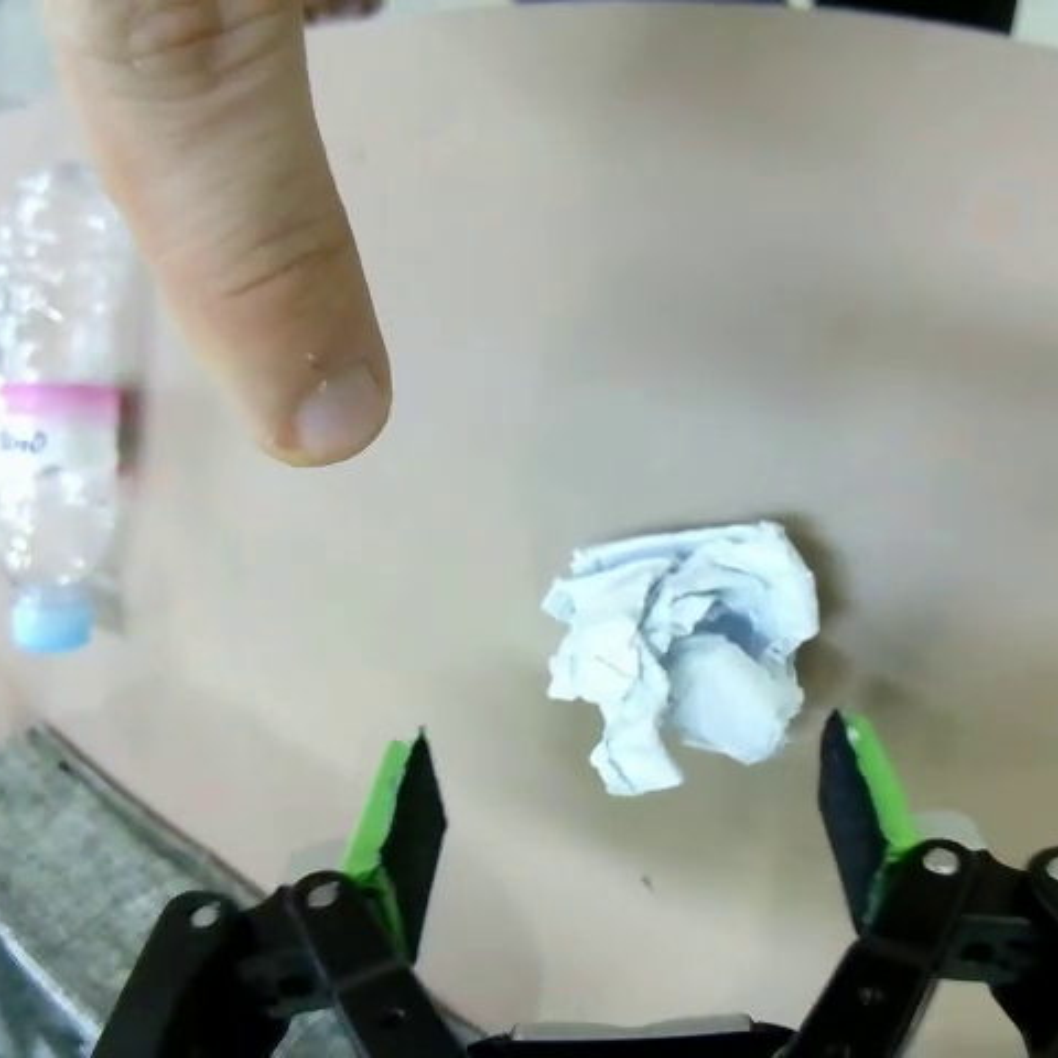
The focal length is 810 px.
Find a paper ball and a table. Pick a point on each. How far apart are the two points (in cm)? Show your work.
Paper ball: pixel (679, 651), depth: about 14.9 cm
Table: pixel (1052, 331), depth: about 13.7 cm
Difference in the image plane: about 9.5 cm
Depth difference = 14.9 - 13.7 = 1.2 cm
Total distance = sqrt(difference in the image plane^2 + depth difference^2) = sqrt(9.5^2 + 1.2^2) = 9.6 cm
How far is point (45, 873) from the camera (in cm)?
21.4
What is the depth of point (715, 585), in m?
0.150
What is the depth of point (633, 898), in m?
0.183
